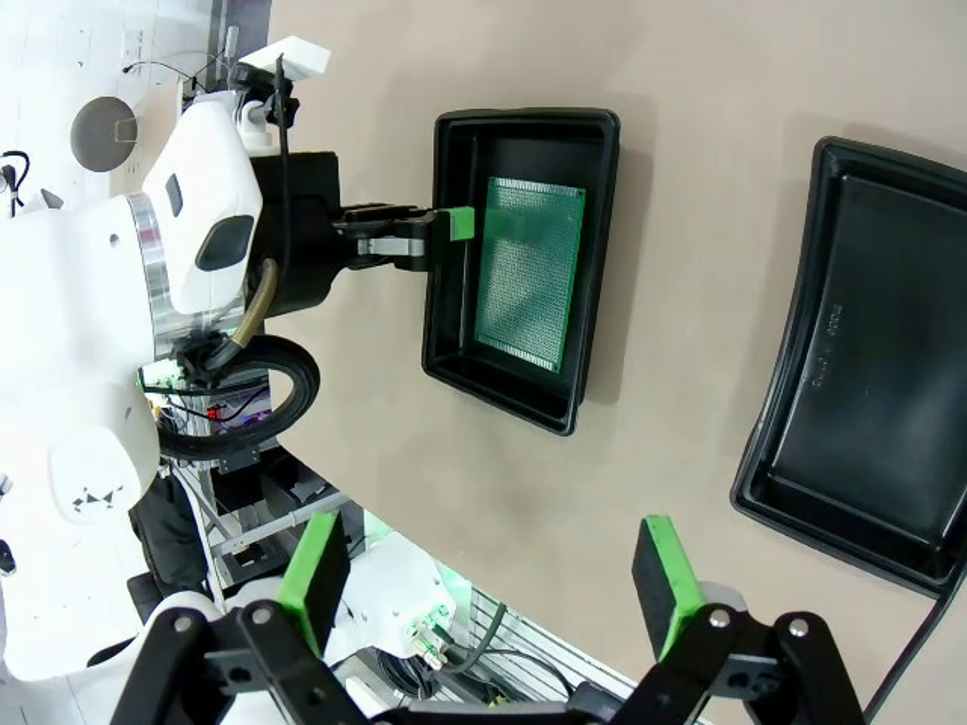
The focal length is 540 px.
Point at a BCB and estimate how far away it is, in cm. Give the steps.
Location: (529, 272)
Endpoints: (516, 356), (538, 182)
Size in the image = sqrt((538 - 516)^2 + (356 - 182)^2) = 175 px
True size: about 11.9 cm
Distance = focal length * true size / size in the image = 540 * 11.9 / 175 = 36.7 cm
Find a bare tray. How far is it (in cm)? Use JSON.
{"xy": [869, 364], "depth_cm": 21.9}
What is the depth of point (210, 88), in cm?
253.4
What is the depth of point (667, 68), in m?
0.253
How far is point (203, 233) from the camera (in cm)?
19.3
